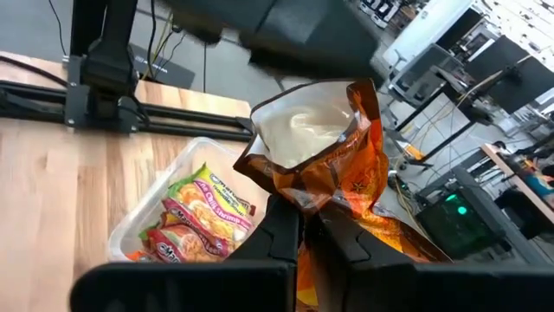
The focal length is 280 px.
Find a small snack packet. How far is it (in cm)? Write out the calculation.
Pixel: (176, 243)
Endpoints: (148, 244), (210, 242)
Apparent size = √((210 - 148)² + (244 - 242)²) = 62 px
Actual size ≈ 8.4 cm
Distance from the camera = focal length · actual size / apparent size = 280 · 8.4 / 62 = 37.9 cm
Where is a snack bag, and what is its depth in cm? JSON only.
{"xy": [201, 200], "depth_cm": 42.6}
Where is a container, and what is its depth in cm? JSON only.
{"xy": [204, 151], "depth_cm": 49.8}
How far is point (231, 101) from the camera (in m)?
0.88
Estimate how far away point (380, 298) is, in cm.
4.5
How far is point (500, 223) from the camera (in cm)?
264.0
